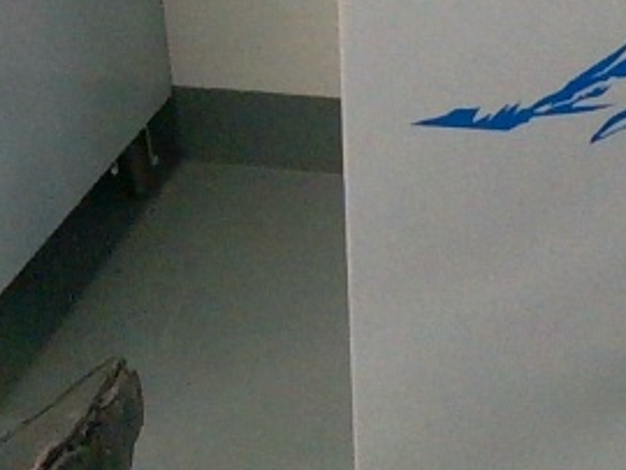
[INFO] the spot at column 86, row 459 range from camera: 8.9 centimetres
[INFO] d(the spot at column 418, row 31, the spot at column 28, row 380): 55.3 centimetres
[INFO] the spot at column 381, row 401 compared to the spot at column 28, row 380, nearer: the spot at column 381, row 401
